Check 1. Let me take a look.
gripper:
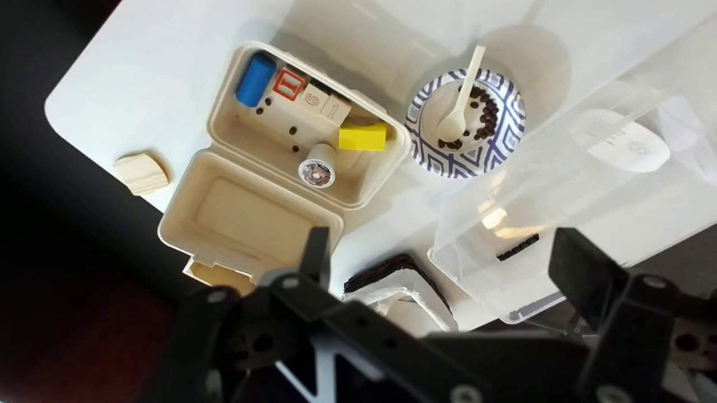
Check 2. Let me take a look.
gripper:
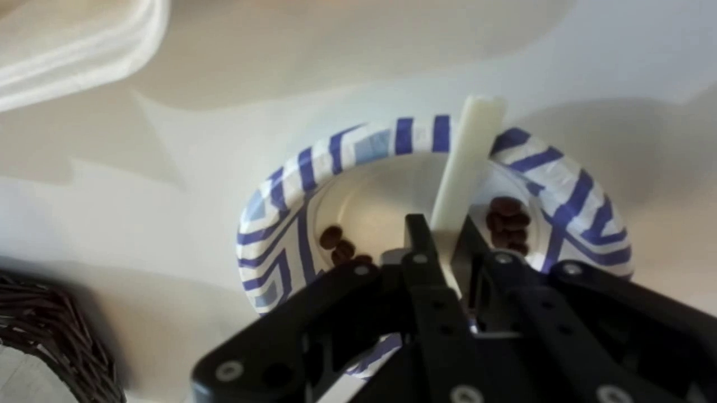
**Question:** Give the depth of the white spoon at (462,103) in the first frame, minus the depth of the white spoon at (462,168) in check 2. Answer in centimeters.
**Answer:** 37.6 cm.

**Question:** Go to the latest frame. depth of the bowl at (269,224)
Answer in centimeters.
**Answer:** ~14.8 cm.

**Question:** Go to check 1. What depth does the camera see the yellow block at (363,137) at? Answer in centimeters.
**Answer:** ~53.3 cm.

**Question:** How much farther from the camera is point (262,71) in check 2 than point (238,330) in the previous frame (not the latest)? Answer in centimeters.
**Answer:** 4.3 cm.

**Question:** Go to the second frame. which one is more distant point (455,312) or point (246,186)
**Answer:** Point (246,186).

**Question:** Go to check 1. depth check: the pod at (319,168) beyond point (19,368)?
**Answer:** No.

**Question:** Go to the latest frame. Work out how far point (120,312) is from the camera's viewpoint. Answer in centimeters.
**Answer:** ~27.4 cm.

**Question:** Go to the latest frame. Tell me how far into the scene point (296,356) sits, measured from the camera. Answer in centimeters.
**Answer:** ~8.8 cm.

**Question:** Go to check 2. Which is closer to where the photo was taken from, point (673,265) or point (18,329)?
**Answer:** Point (673,265).

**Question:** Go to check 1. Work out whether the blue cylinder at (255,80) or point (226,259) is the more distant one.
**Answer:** Point (226,259).

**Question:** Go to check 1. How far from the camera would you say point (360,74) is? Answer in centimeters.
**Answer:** ~52.1 cm.

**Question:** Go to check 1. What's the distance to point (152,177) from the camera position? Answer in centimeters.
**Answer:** ~62.3 cm.

